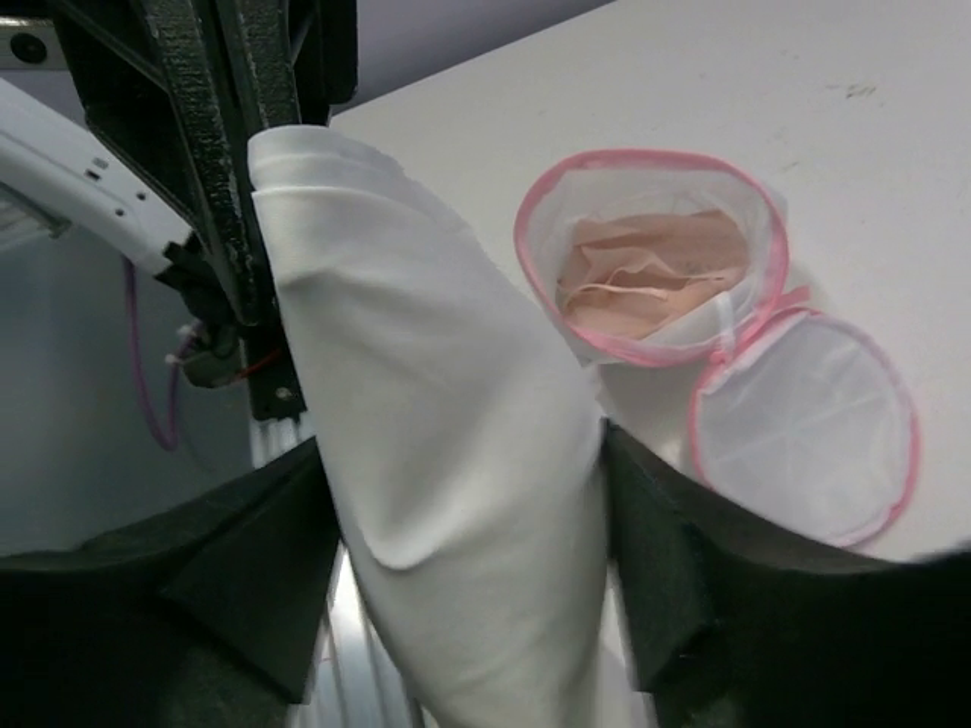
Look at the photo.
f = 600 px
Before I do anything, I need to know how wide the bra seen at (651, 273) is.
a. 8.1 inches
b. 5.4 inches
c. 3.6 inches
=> b
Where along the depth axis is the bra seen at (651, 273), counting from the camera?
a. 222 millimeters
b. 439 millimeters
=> b
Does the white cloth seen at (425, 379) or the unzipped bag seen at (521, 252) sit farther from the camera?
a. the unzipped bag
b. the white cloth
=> a
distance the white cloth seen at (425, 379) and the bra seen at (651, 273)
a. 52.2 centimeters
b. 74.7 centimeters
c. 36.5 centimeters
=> c
